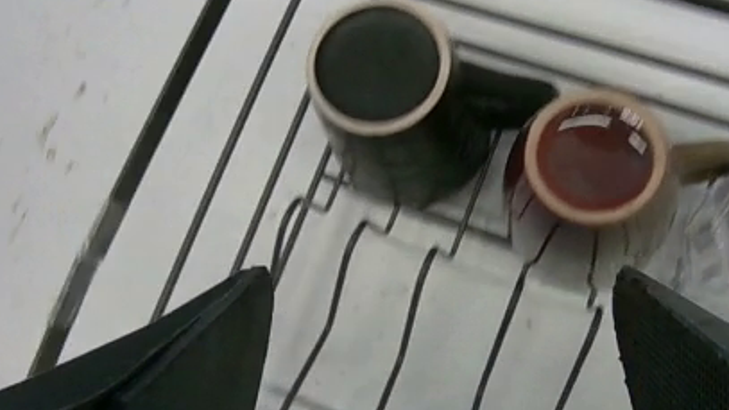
Since the brown mug @ [595, 178] won't move, the black mug @ [412, 115] must go to the right in the image to meet it.
Vertical direction in the photo, the black mug @ [412, 115] to the brown mug @ [595, 178]: down.
